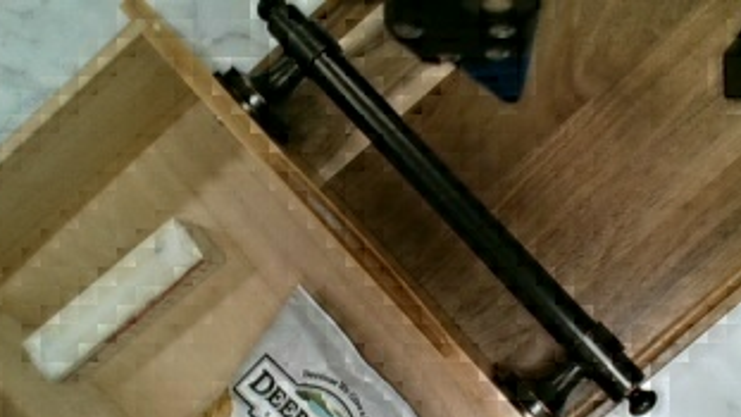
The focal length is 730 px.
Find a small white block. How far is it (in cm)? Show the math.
Position in the image: (113, 296)
Endpoints: (37, 364), (190, 236)
Apparent size = sqrt((190 - 37)^2 + (364 - 236)^2) = 199 px
Actual size ≈ 11.2 cm
Distance = focal length * actual size / apparent size = 730 * 11.2 / 199 = 41.1 cm
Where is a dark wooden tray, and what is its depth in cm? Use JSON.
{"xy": [680, 179], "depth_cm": 44.1}
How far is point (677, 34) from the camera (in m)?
0.45
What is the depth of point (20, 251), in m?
0.45
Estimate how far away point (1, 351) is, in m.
0.45
